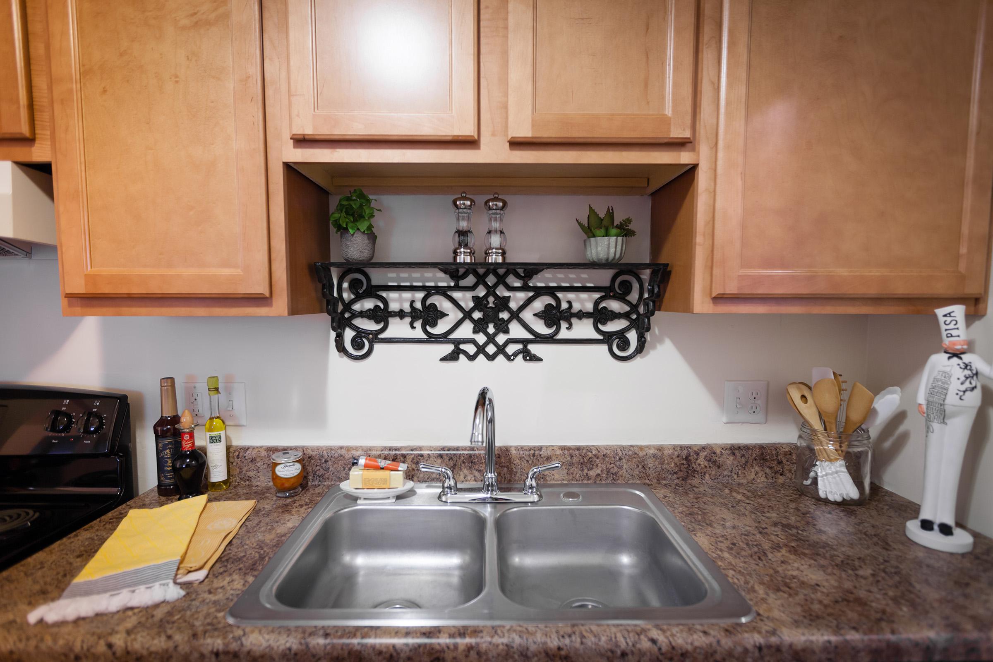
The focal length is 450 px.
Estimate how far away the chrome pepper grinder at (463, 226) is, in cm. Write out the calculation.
Opposite edges: (463, 191), (463, 262)
Real span ≈ 18.5 cm
Span in pixels = 262 - 191 = 71 px
Distance from the camera = focal length × real span / span in pixels = 450 × 18.5 / 71 = 117.3 cm
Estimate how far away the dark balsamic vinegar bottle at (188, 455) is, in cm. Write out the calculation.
Opposite edges: (182, 412), (200, 495)
Real span ≈ 21.7 cm
Span in pixels = √((200 - 182)² + (495 - 412)²) = 85 px
Distance from the camera = focal length × real span / span in pixels = 450 × 21.7 / 85 = 114.9 cm
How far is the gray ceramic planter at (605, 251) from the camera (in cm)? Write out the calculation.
Opposite edges: (585, 249), (625, 248)
Real span ≈ 10.1 cm
Span in pixels = √((625 - 585)² + (249 - 248)²) = 40 px
Distance from the camera = focal length × real span / span in pixels = 450 × 10.1 / 40 = 113.6 cm
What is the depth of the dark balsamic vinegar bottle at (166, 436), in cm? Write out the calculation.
Opposite edges: (164, 377), (169, 496)
Real span ≈ 30.6 cm
Span in pixels = √((169 - 164)² + (496 - 377)²) = 119 px
Distance from the camera = focal length × real span / span in pixels = 450 × 30.6 / 119 = 115.7 cm
